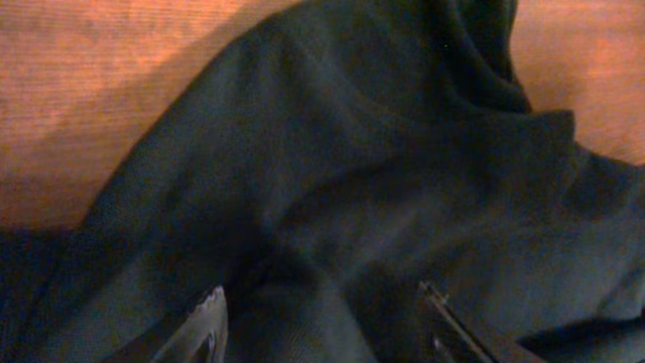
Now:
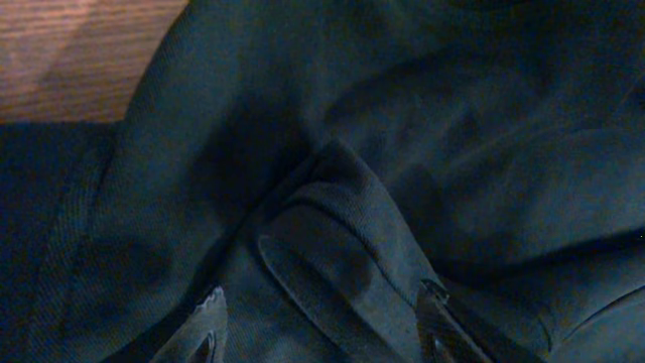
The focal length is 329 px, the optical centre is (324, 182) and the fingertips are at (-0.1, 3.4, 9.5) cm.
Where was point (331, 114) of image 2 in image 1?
[288, 217]
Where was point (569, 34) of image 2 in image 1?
[506, 148]
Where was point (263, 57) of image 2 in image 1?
[226, 164]
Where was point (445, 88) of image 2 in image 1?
[395, 192]
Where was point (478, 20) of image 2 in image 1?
[427, 131]
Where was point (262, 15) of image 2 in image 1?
[228, 124]
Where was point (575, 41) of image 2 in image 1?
[511, 154]
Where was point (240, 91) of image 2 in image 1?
[201, 198]
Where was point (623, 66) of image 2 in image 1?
[552, 178]
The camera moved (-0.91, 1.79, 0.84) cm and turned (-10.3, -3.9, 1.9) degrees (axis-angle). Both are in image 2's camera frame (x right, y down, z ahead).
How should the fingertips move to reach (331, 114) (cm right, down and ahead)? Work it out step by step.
Same point in image 1: (288, 217)
Lens distortion: small
Without the rotation = (288, 217) rotated by (10.3, 3.9, -1.9) degrees = (311, 158)
Disparity in y = 158 - 114 = 44 px
Pixels from centre = 158 - 182 = -24 px
Depth = (focal length * move down - pixels from centre * move ahead) / disparity = (329 * 1.79 - (-24) * 0.84) / 44 = (588.91 - (-20.16)) / 44 = 609.07 / 44 = 13.8 cm
Right of the camera = (x - centre x) * depth / focal length = (331 - 324) * 13.8 / 329 = 0.3 cm
Down from the camera = (y - centre y) * depth / focal length = (114 - 182) * 13.8 / 329 = -2.9 cm
Offset = (right, down, depth) - fingertips = (0.3, -2.9, 13.8) - (-0.1, 3.4, 9.5) = (0.4, -6.3, 4.3) cm
Would the fingertips close on that exact spot? no
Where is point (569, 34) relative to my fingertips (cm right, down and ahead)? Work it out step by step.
Same point in image 1: (506, 148)
Lens distortion: small
Without the rotation = (506, 148) rotated by (10.3, 3.9, -1.9) degrees = (542, 77)
Disparity in y = 77 - 34 = 43 px
Pixels from centre = 77 - 182 = -105 px
Depth = (focal length * move down - pixels from centre * move ahead) / disparity = (329 * 1.79 - (-105) * 0.84) / 43 = (588.91 - (-88.2)) / 43 = 677.11 / 43 = 15.7 cm
Right of the camera: about 11.9 cm
Down from the camera: about -7.2 cm
Offset = (right, down, depth) - fingertips = (11.9, -7.2, 15.7) - (-0.1, 3.4, 9.5) = (12.0, -10.6, 6.2) cm
Would the fingertips close on that exact spot? no
